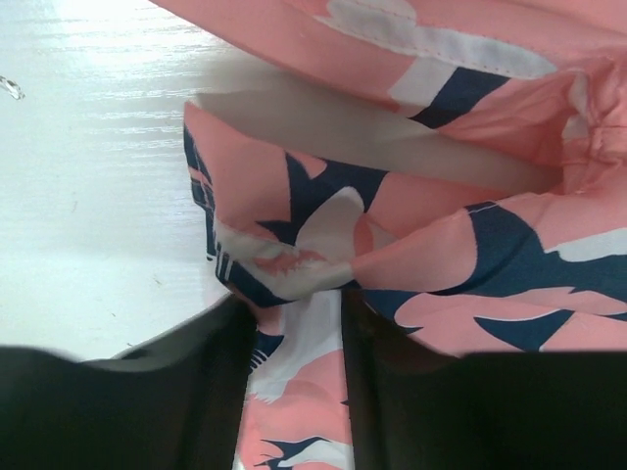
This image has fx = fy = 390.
The z-distance from the camera to the point at <473, 232> is 11.8 cm.
The z-distance from the camera to the point at <48, 159> is 12.6 cm.
The z-distance from the camera to the point at <479, 271> is 12.1 cm.
